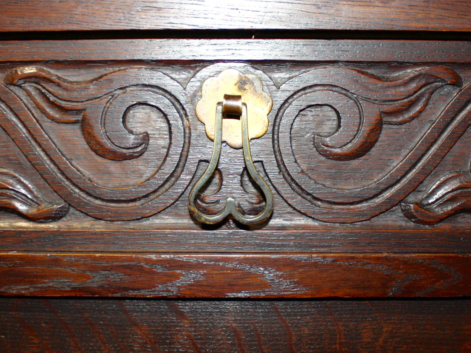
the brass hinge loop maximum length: 0.065 m
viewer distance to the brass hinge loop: 0.273 m
